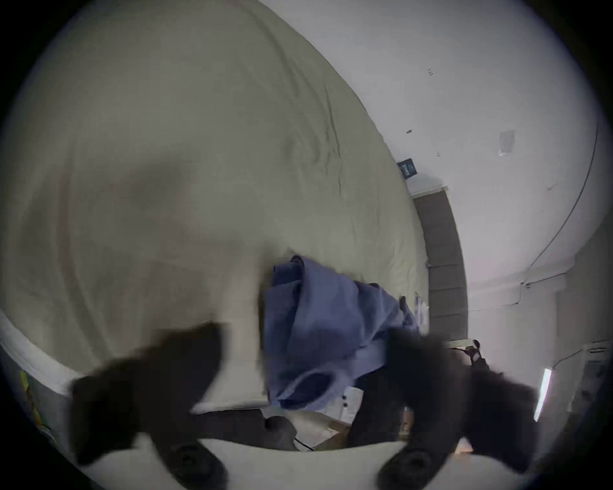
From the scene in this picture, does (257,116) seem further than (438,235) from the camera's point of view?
No

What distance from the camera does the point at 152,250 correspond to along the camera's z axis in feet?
0.319

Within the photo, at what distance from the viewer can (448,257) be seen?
0.978 meters

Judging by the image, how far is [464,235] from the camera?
5.779ft

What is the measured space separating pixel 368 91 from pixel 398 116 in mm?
243

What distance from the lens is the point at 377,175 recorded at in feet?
1.831

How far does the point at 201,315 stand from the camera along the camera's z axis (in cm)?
11.7

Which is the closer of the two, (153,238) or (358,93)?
(153,238)

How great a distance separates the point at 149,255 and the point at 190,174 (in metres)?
0.072

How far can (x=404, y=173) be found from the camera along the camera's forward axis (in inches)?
48.61

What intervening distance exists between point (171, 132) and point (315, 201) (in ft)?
0.639

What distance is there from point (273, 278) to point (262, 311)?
3.3 cm

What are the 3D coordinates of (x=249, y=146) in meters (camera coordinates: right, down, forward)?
(-0.062, -0.107, 0.176)

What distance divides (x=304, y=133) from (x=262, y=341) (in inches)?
11.61

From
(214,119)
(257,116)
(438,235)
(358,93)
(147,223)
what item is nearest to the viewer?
(147,223)

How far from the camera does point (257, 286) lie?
0.531ft

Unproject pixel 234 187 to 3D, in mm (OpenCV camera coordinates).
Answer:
(-67, -54, 157)

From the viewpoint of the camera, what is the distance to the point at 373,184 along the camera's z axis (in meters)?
0.494

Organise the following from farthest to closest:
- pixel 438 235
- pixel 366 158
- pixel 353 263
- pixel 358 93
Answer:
1. pixel 438 235
2. pixel 358 93
3. pixel 366 158
4. pixel 353 263

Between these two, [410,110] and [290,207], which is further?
[410,110]

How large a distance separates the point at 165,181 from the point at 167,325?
106mm

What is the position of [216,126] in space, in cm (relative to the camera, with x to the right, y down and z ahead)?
(-9.1, -12.0, 14.6)

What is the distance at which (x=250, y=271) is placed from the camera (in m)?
0.159
